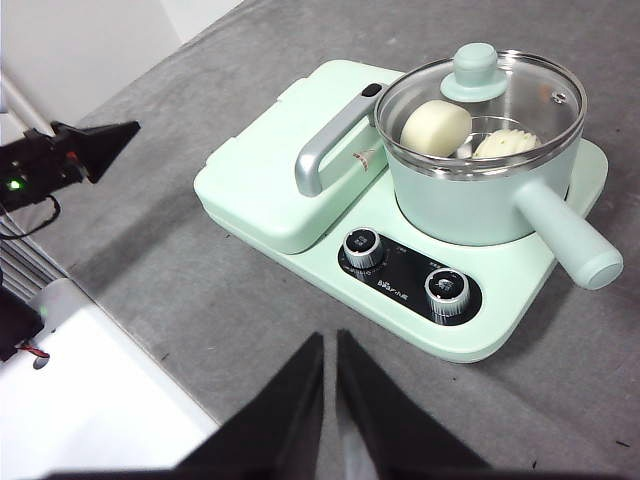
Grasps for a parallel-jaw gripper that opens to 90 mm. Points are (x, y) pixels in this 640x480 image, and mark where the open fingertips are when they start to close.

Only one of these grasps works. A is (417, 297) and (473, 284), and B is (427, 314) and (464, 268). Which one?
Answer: A

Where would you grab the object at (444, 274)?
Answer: [[412, 296], [483, 293]]

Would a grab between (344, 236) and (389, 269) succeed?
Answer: Yes

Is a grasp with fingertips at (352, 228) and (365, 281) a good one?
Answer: Yes

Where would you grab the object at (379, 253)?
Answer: [[353, 222], [376, 286]]

